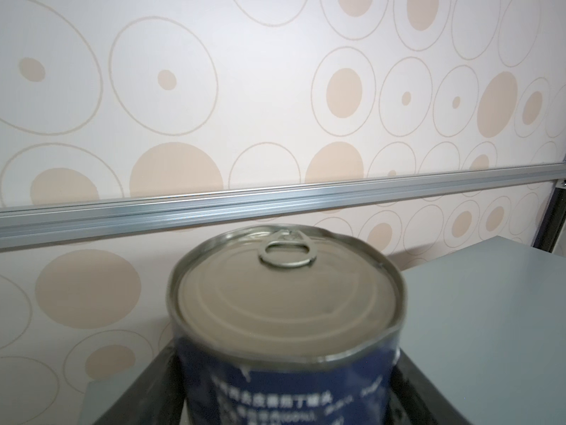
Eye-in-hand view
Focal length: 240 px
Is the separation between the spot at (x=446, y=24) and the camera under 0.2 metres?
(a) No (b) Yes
a
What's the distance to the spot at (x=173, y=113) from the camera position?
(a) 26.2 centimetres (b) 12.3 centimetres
a
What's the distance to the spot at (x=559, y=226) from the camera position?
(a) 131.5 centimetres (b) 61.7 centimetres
b
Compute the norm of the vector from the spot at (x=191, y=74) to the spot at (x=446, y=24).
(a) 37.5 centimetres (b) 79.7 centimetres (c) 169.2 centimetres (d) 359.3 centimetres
a
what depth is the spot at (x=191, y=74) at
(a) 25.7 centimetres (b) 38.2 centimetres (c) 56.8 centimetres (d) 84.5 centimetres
a
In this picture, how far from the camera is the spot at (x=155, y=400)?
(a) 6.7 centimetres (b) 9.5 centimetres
a
